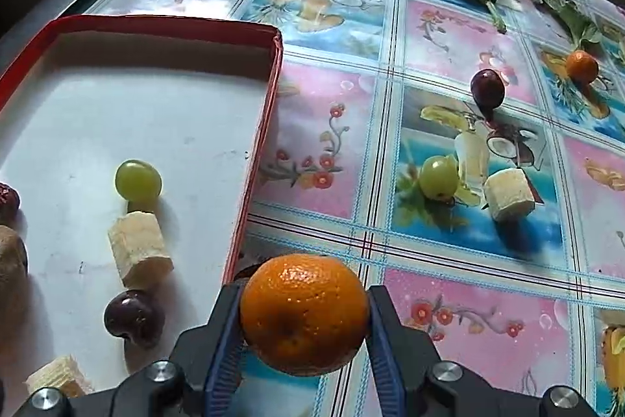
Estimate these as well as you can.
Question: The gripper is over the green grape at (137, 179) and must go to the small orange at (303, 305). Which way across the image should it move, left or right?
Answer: Right

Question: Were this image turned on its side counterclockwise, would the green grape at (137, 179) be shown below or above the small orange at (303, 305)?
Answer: Below

